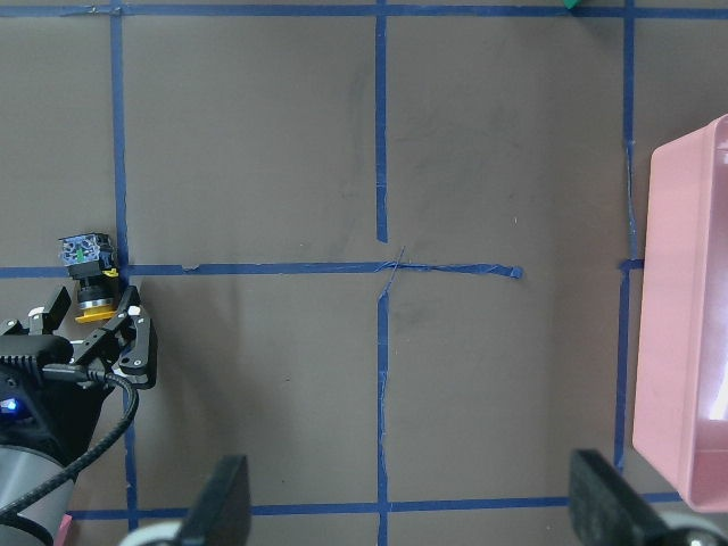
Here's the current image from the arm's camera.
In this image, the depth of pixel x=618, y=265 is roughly 50.7 centimeters.
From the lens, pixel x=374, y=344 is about 50.4 centimeters away.
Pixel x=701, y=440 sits 52.0 centimeters from the camera.
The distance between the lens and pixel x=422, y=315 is 50.4 centimeters.
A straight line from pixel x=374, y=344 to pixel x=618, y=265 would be 24.6 centimeters long.
